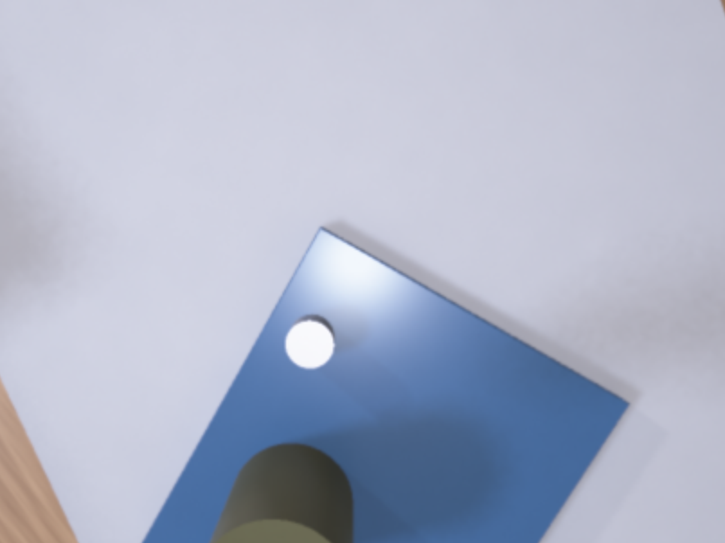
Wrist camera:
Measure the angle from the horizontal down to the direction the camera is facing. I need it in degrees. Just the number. 84
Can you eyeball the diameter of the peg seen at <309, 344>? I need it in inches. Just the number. 0.6
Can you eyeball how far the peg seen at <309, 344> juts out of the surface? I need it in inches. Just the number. 0.5
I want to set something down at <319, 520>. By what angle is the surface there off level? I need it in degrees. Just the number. 90
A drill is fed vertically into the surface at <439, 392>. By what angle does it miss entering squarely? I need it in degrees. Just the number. 0
